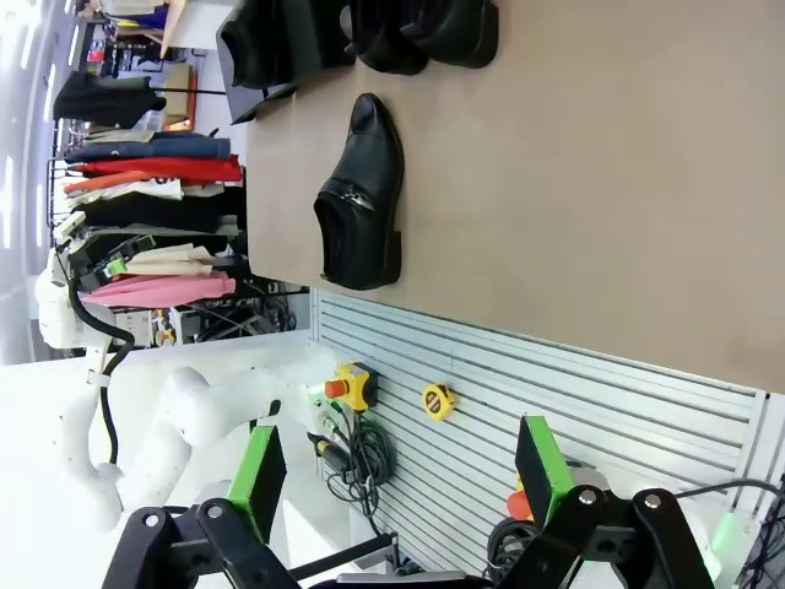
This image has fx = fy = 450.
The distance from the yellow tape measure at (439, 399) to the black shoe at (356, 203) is 36.8cm.
